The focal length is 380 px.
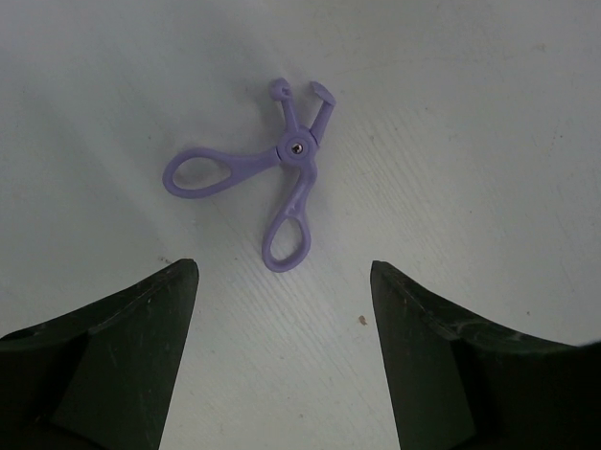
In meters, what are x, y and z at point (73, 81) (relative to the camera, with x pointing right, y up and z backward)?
(-0.109, 0.069, -0.177)

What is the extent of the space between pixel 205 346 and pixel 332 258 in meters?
0.09

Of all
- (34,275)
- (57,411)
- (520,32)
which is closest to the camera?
(57,411)

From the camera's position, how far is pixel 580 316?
0.23 metres

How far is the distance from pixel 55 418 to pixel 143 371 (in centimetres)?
3.4

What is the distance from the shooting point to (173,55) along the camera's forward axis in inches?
6.91

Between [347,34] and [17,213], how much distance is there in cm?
19.2

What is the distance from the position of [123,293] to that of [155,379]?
0.089 feet

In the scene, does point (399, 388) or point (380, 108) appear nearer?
point (399, 388)

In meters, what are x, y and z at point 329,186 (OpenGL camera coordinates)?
(0.015, 0.020, -0.198)

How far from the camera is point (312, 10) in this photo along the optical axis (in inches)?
6.81

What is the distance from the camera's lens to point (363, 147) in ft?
0.63

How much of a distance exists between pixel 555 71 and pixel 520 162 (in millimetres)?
46

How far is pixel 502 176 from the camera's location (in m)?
0.20

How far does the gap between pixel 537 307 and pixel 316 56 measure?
193 millimetres

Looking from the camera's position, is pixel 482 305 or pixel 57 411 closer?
pixel 57 411

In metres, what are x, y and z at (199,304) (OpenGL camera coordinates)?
(-0.058, -0.046, -0.215)

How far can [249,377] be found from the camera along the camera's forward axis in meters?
0.23

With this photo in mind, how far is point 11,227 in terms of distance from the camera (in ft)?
0.65

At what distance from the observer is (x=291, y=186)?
194 millimetres

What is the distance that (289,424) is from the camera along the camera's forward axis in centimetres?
24.3

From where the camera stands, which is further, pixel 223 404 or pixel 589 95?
pixel 223 404

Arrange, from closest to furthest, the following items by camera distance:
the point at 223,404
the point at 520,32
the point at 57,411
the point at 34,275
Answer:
the point at 57,411 < the point at 520,32 < the point at 34,275 < the point at 223,404
